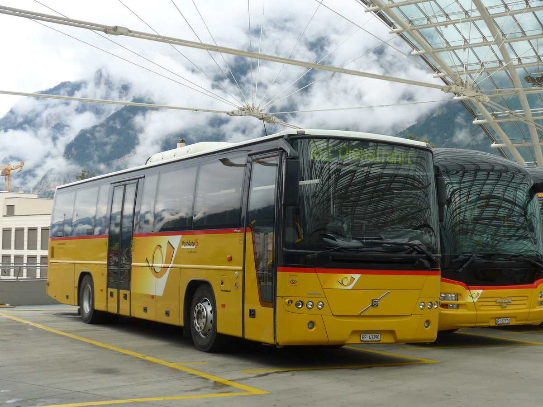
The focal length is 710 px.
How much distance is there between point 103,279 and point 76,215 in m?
2.51

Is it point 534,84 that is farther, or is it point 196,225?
point 534,84

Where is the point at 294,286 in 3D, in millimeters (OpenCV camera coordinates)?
(292, 1042, 8867)

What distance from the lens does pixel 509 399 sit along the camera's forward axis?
7.35 metres

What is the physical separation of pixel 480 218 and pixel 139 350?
6.06m

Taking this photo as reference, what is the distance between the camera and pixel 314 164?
9.16 meters

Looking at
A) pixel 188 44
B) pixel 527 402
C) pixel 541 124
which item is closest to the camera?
pixel 527 402

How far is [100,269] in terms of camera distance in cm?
1497

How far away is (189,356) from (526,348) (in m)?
5.67

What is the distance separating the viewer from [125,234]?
45.5ft

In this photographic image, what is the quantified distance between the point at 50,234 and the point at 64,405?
11.8 m

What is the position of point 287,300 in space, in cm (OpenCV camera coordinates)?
(20, 121, 888)

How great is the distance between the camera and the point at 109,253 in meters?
14.6

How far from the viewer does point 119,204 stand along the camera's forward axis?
47.1ft

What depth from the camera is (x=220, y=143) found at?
39.4 feet

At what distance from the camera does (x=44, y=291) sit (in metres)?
22.6

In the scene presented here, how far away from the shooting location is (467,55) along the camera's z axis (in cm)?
3647

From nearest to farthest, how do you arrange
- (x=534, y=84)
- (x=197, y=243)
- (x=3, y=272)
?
1. (x=197, y=243)
2. (x=534, y=84)
3. (x=3, y=272)

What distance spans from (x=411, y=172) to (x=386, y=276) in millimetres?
1540

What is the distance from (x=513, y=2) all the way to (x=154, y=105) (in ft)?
54.9

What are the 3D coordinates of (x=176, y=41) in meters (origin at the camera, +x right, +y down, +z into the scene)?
(-2.09, -3.56, 15.54)

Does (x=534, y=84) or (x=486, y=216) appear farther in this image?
(x=534, y=84)

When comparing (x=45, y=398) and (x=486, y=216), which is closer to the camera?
(x=45, y=398)
